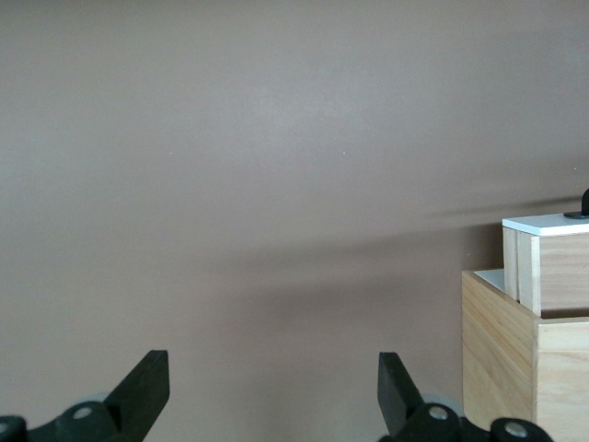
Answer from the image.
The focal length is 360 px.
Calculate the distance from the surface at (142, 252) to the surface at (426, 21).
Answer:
Somewhere around 56.9 centimeters.
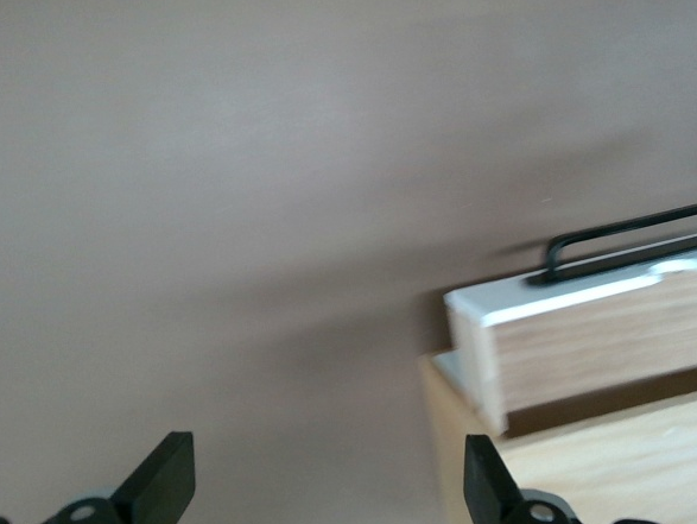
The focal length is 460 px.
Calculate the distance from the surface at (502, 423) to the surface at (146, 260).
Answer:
Somewhere around 36.6 centimeters.
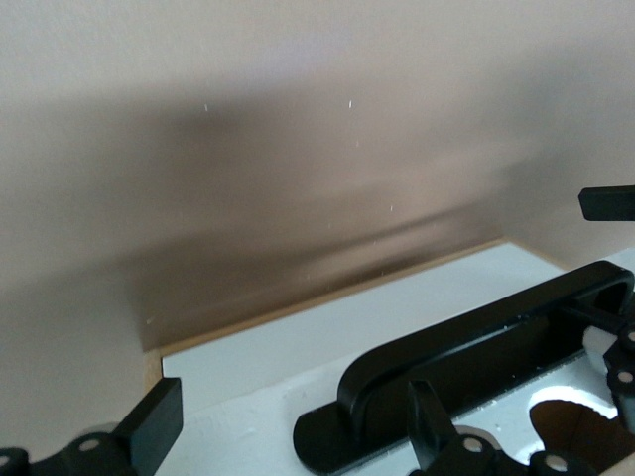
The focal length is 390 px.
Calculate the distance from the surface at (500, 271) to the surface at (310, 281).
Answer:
Somewhere around 17.2 centimeters.
